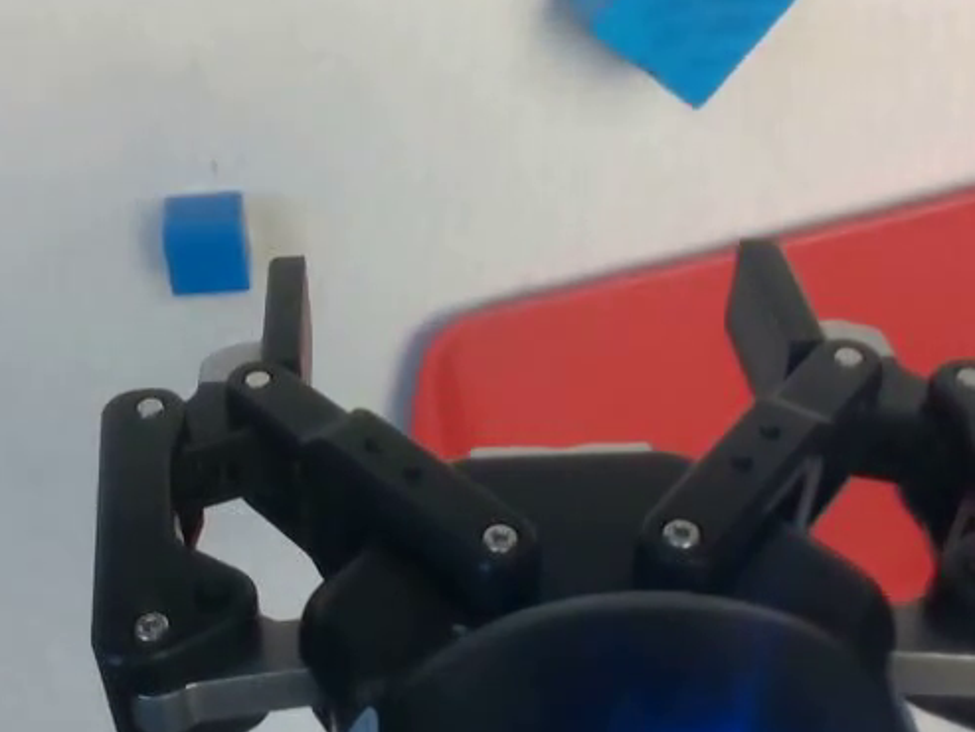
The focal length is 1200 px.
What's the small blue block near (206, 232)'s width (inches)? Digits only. 1.2
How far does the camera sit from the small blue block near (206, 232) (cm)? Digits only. 44.2
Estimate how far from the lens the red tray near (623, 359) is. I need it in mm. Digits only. 518
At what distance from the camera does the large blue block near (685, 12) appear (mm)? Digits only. 376
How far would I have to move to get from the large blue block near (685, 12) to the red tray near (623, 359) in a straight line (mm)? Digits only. 173
